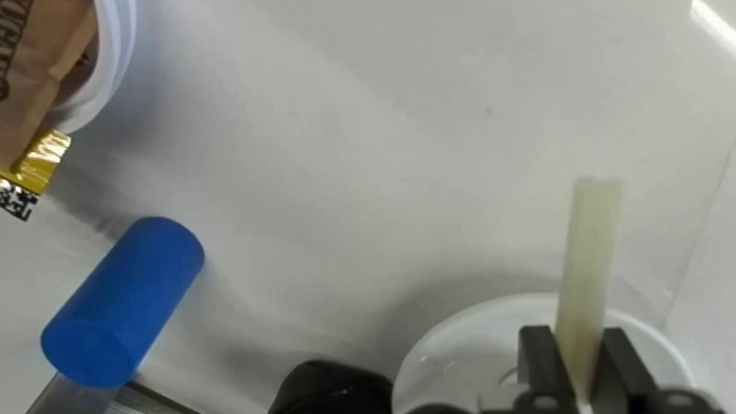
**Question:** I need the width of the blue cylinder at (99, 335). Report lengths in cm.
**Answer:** About 2.9 cm.

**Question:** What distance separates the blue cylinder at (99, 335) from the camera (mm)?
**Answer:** About 220 mm from the camera.

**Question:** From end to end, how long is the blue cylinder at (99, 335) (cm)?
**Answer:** It comes to about 6.8 cm.

